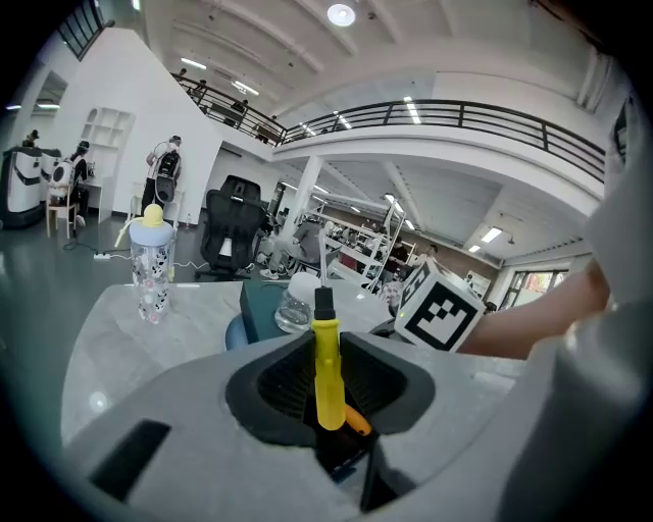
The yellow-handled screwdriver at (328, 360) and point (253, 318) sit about 8.3 inches from each other.
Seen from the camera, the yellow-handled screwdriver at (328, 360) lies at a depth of 4.0 inches.
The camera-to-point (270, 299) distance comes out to 13.1 inches.
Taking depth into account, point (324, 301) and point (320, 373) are 2.3 inches apart.
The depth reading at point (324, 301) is 4.4 inches.
